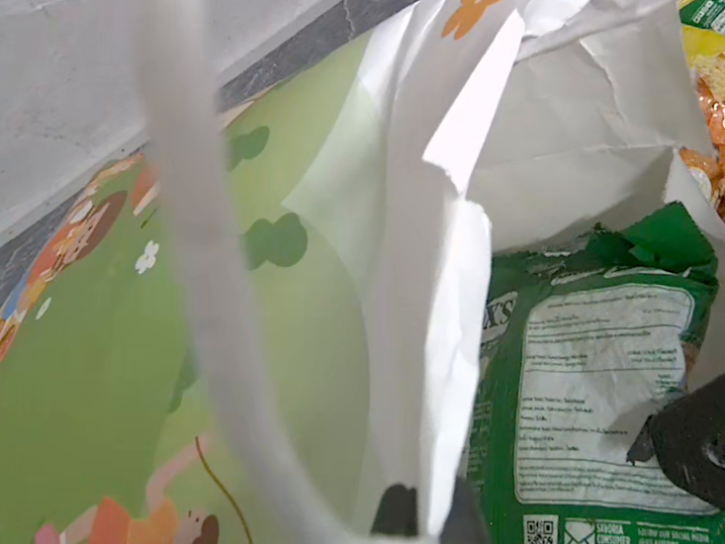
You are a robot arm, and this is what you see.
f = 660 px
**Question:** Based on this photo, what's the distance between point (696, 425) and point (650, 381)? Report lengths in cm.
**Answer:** roughly 2.5 centimetres

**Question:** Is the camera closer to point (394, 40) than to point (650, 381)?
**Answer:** yep

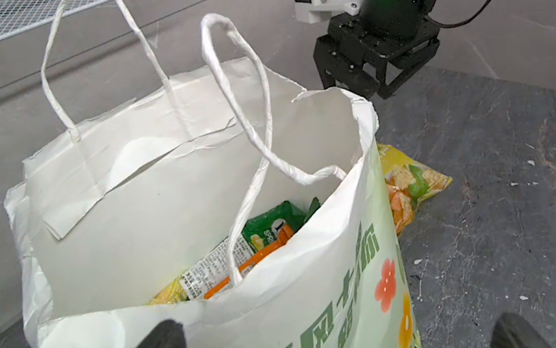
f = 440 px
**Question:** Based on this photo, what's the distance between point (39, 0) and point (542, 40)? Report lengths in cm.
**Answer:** roughly 71.1 centimetres

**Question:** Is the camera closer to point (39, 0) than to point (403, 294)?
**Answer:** nope

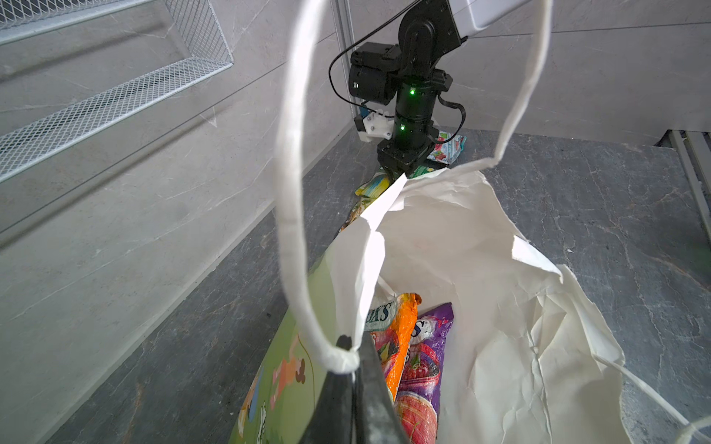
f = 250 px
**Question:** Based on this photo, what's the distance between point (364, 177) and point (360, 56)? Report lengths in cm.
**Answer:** roughly 27.6 centimetres

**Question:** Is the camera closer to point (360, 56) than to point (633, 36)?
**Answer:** yep

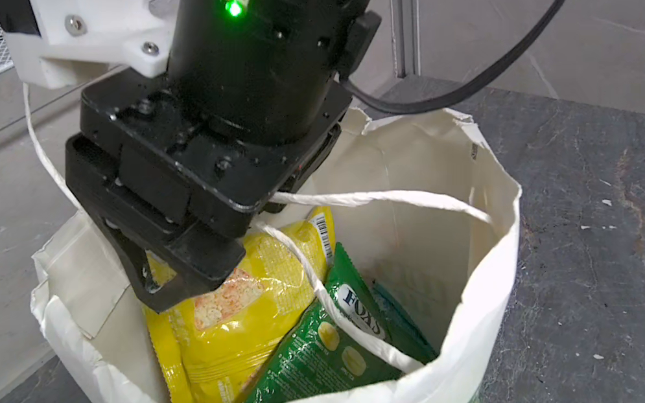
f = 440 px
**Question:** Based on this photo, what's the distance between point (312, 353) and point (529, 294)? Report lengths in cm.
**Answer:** roughly 28.0 centimetres

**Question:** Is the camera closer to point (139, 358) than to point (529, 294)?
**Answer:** yep

